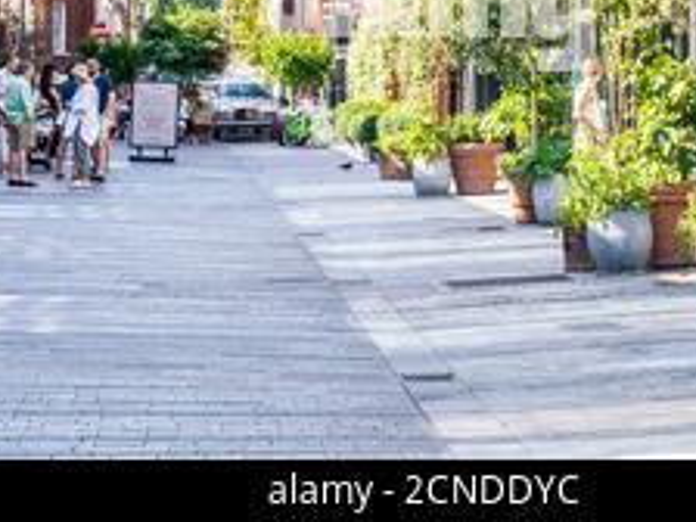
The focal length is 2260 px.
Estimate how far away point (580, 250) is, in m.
17.969
